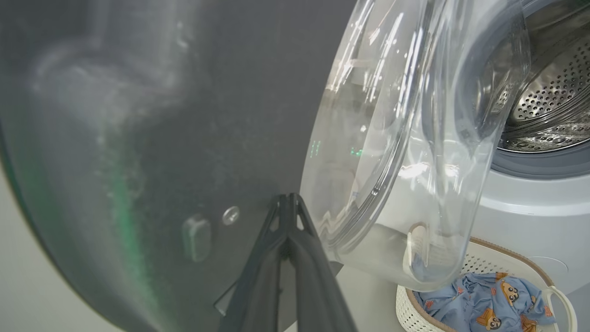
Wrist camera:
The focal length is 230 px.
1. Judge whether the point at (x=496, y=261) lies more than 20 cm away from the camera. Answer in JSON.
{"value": true}
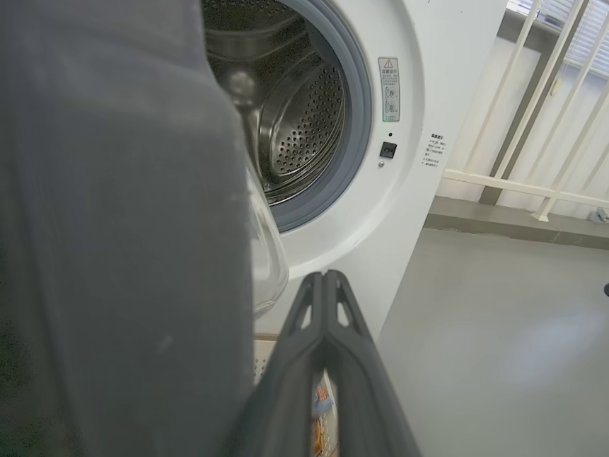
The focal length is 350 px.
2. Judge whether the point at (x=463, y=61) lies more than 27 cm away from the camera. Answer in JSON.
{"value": true}
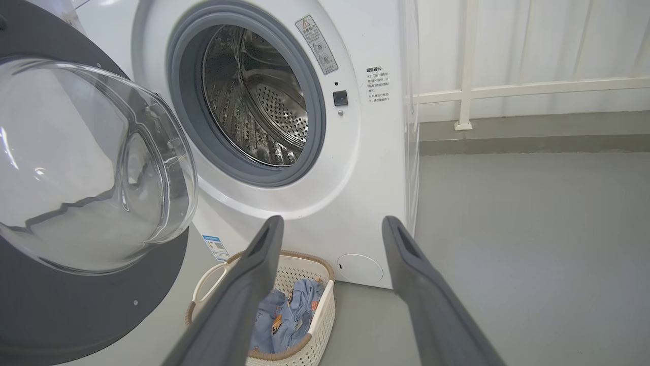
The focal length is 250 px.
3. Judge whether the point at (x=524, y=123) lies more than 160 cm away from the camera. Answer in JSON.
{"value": false}
